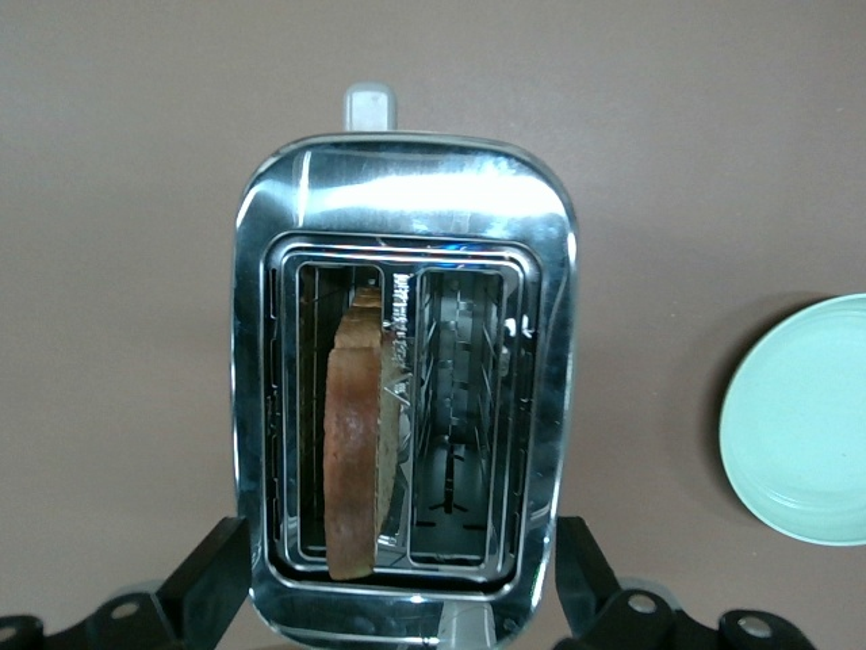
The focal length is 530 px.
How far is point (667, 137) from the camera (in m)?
0.378
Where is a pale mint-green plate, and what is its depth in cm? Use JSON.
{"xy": [794, 400], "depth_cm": 40.3}
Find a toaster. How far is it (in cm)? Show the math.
Location: (452, 226)
Edges: (232, 386), (570, 393)
Size in pixels = sqrt((570 - 232)**2 + (393 - 386)**2) = 338 px
Physical size ~ 15.0 cm
Depth = focal length * physical size / size in pixels = 530 * 15.0 / 338 = 23.5 cm
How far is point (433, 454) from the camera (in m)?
0.268
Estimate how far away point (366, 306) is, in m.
0.241
